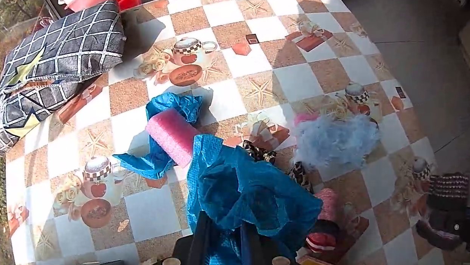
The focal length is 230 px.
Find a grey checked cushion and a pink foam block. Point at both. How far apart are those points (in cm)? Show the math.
Grey checked cushion: at (55, 67), depth ≈ 26.1 cm
Pink foam block: at (171, 136), depth ≈ 26.0 cm
Difference across the image ≈ 22.3 cm
Depth difference = 26.1 - 26.0 = 0.1 cm
Straight-line distance = √(difference across the image² + depth difference²) = √(22.3² + 0.1²) = 22.3 cm
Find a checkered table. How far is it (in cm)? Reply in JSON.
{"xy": [301, 75], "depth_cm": 33.9}
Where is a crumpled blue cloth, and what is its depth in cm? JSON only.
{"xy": [245, 193], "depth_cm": 11.0}
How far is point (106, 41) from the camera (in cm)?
27.8
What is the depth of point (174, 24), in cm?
37.0
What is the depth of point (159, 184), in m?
0.29
